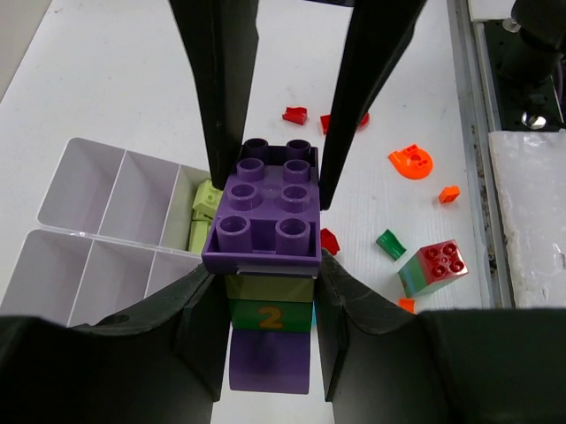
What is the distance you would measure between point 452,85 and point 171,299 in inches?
20.50

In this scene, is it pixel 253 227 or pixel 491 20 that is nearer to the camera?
pixel 253 227

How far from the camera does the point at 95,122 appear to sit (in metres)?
0.511

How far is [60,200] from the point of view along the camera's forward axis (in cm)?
32.6

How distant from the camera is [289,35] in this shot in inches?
21.57

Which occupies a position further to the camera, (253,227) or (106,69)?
(106,69)

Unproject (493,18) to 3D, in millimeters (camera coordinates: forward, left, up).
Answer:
(519, -315, 300)

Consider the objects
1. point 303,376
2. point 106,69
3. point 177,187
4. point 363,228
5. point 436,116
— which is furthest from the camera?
point 106,69

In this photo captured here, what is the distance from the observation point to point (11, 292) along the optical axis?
0.282m

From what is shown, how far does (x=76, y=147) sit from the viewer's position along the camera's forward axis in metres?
0.342

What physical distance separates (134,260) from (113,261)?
2.4cm

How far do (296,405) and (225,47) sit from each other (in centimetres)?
35.2

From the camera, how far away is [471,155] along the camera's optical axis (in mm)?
442

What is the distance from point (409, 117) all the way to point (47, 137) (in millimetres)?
525

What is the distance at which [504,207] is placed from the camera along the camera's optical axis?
408 millimetres

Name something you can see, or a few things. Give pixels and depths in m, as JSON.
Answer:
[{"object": "dark green brick", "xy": [270, 315], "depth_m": 0.126}, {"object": "tray", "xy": [115, 237], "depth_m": 0.338}]

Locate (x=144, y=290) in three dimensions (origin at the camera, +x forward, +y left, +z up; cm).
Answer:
(40.2, 16.4, -8.5)

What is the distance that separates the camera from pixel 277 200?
0.108m
